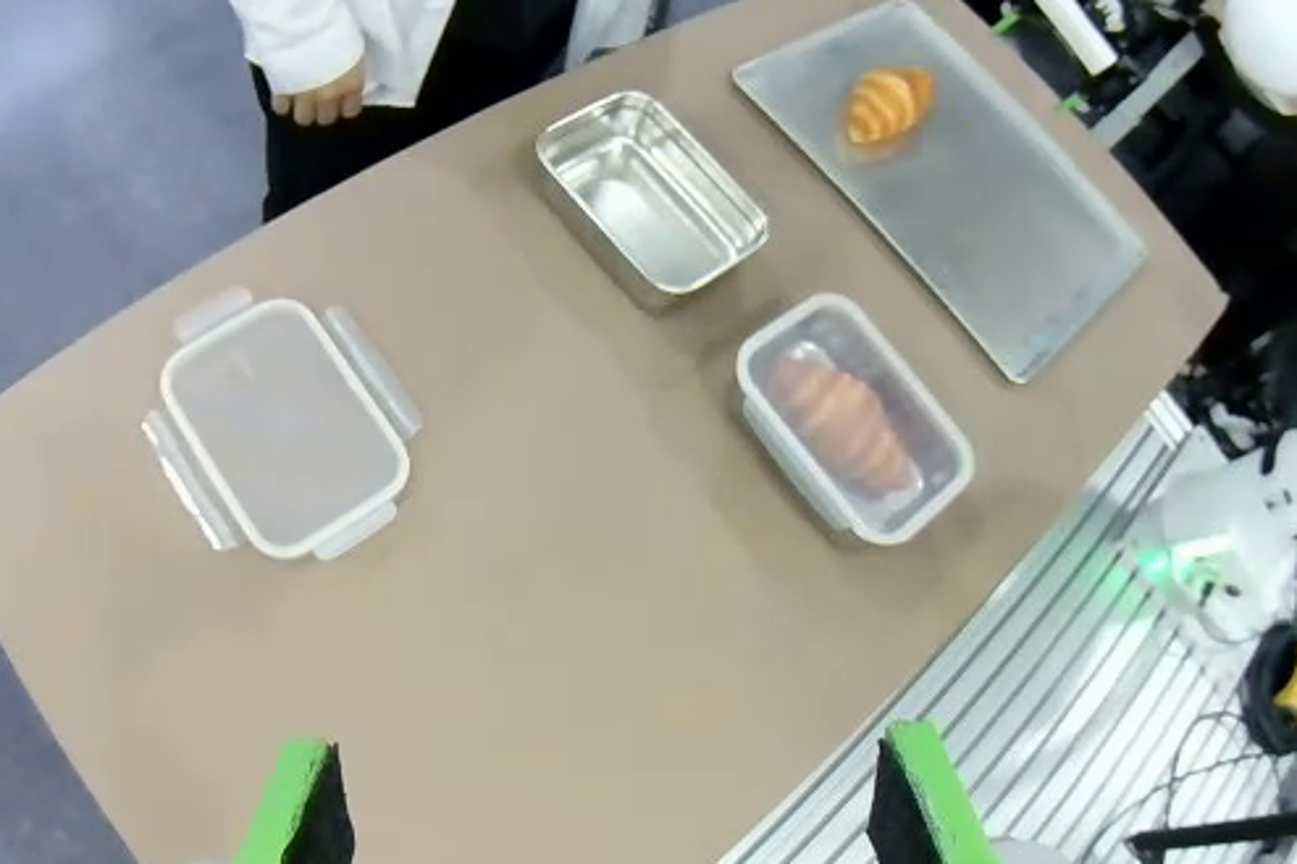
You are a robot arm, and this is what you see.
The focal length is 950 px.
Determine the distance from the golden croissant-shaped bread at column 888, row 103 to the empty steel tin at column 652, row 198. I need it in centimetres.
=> 27.3 centimetres
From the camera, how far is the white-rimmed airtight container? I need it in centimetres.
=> 74.3 centimetres
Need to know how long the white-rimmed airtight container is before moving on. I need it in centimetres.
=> 19.8 centimetres
